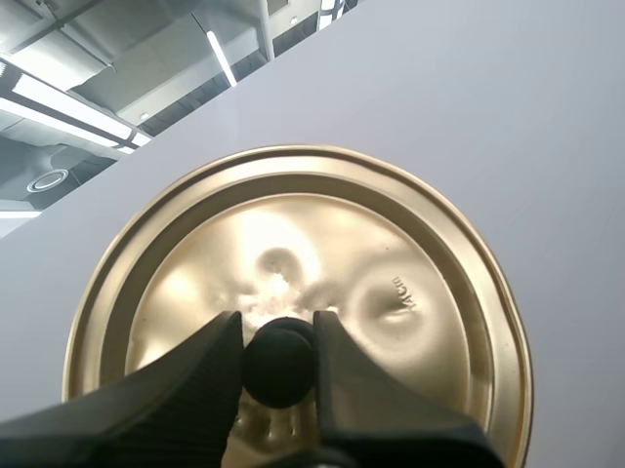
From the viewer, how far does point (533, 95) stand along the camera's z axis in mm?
356

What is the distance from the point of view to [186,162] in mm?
349

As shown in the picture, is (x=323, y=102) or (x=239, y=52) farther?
(x=239, y=52)

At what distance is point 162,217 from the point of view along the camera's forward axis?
6.16 inches

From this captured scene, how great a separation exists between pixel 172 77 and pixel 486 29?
1597mm

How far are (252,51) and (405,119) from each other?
5.085ft

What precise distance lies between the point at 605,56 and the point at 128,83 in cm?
171.7

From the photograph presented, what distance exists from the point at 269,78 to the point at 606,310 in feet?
1.197

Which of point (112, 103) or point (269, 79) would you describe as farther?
point (112, 103)

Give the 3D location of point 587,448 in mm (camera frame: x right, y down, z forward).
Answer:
(204, 166, 287)

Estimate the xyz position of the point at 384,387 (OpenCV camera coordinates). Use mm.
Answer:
(12, 30, 73)

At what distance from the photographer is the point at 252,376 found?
0.385ft

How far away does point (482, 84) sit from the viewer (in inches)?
14.17

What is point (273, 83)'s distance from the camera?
36.9cm

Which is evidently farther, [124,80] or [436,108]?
[124,80]

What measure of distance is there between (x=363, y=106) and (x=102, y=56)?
4.999ft

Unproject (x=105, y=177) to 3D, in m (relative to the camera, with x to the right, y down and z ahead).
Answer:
(-0.199, -0.050, 0.351)

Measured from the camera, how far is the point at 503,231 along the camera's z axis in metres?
0.335

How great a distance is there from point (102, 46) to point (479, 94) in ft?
5.102

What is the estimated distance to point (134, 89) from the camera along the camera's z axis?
64.48 inches

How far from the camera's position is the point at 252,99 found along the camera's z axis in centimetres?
36.6
